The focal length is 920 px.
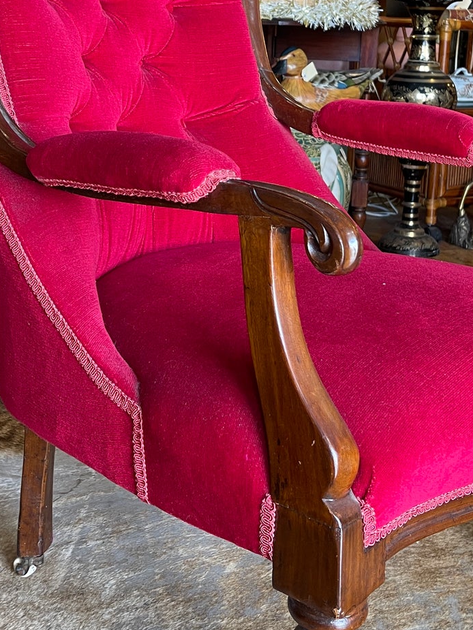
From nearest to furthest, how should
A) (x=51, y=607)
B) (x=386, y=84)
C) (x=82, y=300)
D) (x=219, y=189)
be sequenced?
(x=219, y=189) < (x=82, y=300) < (x=51, y=607) < (x=386, y=84)

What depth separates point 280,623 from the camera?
131 centimetres

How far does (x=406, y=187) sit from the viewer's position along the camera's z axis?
283 cm

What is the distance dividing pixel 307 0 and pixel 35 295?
2.32 metres

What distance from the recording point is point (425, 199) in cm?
314

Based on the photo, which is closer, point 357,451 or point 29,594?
point 357,451

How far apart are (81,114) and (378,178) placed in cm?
223

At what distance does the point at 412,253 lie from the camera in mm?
2909

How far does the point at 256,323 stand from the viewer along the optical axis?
855mm

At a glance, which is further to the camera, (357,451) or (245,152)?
(245,152)

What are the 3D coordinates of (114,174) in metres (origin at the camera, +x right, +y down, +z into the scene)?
(-0.12, -0.14, 0.88)

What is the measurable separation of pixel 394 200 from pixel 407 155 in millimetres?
2294

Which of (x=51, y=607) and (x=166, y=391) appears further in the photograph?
(x=51, y=607)

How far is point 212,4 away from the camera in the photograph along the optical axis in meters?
1.40

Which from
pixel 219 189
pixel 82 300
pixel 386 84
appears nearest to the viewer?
pixel 219 189

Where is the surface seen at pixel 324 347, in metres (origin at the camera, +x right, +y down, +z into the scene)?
(0.09, 0.03, 0.95)

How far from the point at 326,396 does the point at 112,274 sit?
48 cm

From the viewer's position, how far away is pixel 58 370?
108cm

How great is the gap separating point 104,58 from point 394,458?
28.7 inches

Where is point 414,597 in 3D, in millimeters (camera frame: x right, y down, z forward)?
(252, 394, 1369)

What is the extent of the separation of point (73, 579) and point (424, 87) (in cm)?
186

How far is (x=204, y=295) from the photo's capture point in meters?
1.10

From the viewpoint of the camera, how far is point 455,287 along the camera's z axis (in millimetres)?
1100
